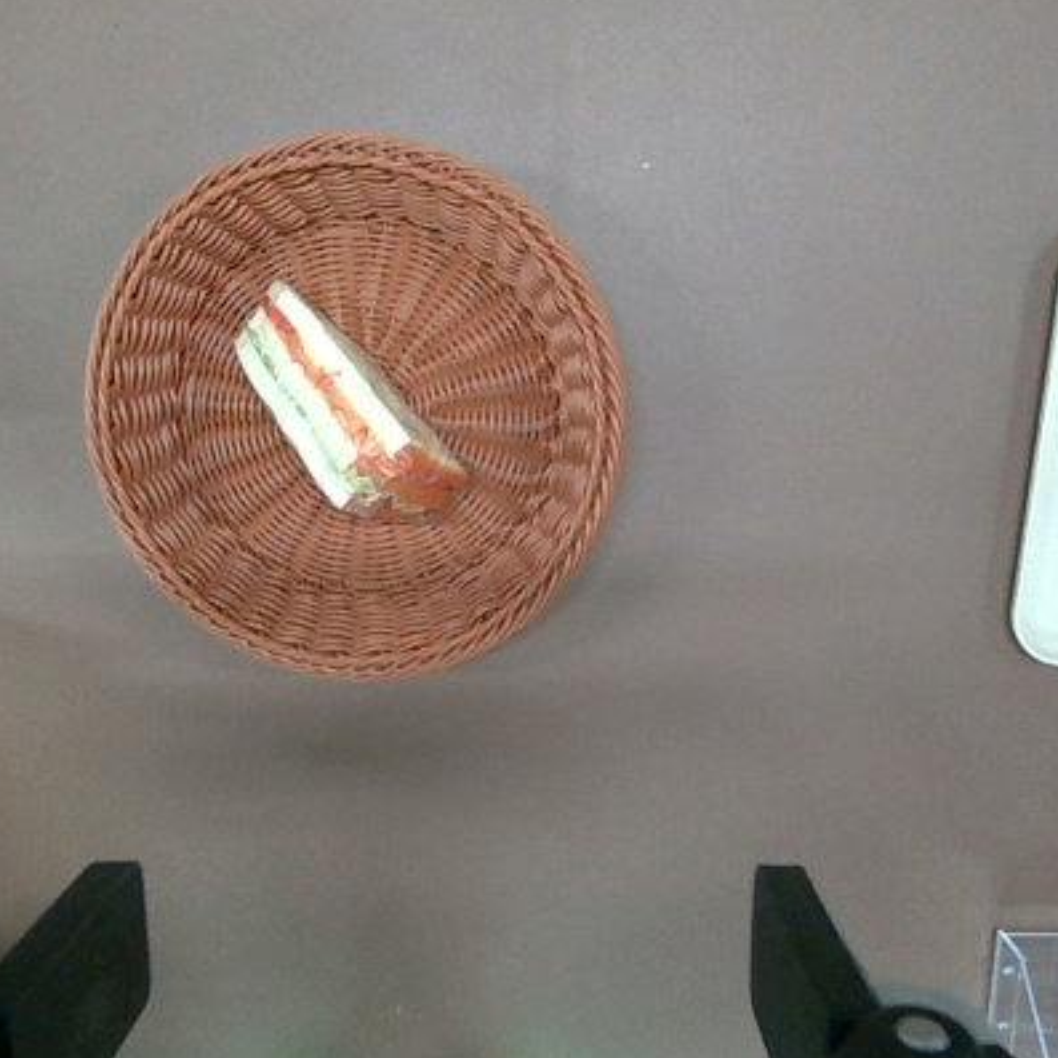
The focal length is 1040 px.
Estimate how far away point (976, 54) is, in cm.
57.2
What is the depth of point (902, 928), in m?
0.685
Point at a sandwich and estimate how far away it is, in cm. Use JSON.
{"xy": [347, 406], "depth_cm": 50.7}
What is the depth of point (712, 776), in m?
0.662
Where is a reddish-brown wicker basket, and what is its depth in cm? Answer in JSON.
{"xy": [185, 510], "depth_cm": 60.4}
